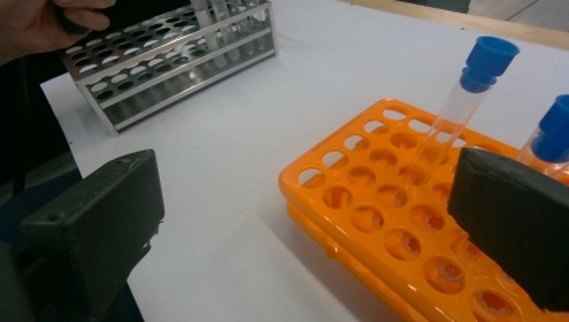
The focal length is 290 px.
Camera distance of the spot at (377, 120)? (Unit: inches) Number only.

8.8

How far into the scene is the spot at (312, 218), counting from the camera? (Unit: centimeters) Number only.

17.7

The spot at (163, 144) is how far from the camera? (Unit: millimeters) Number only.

312

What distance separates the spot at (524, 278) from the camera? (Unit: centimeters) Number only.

6.8

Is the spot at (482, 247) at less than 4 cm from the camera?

No.

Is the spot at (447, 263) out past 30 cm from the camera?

No.

